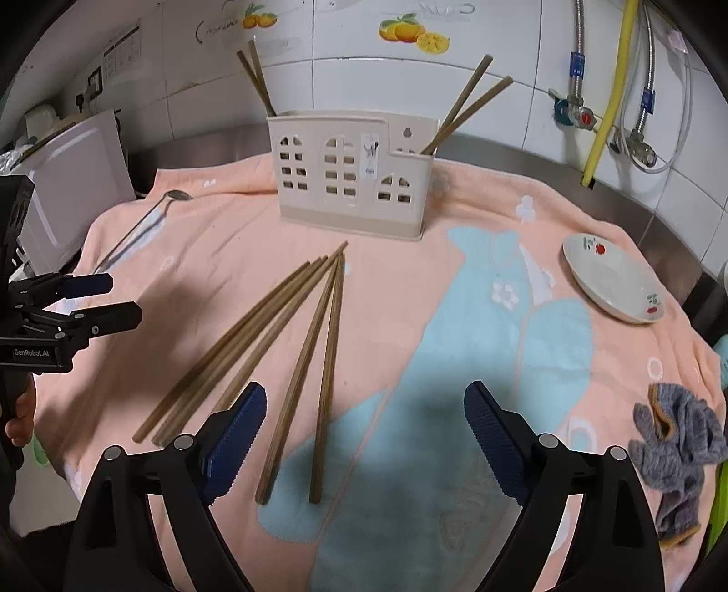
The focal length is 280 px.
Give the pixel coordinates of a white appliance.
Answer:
(68,182)

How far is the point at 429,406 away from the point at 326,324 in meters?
0.108

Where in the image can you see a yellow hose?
(619, 80)

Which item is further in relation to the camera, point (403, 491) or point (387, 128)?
point (387, 128)

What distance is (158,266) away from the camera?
0.285 m

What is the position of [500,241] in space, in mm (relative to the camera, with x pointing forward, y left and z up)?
(343, -187, 94)

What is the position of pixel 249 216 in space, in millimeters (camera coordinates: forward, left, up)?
(363, 163, 134)

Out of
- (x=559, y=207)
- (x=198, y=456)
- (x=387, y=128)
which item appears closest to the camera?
(x=198, y=456)

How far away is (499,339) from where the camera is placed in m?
0.227

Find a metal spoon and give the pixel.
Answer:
[179,196]

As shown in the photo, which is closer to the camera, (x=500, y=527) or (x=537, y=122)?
(x=500, y=527)

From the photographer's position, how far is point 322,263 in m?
0.288

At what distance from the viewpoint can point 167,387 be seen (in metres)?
0.181

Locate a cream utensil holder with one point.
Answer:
[350,176]

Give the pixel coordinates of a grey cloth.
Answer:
(677,447)

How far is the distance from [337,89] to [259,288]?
325 mm

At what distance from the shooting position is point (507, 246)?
334mm

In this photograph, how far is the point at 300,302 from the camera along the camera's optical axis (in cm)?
24.8

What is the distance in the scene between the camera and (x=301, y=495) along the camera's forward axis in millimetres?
140

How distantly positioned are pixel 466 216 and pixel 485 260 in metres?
0.106

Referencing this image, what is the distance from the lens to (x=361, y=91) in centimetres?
32.4

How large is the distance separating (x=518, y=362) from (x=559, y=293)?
0.137 meters

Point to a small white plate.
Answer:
[613, 283]
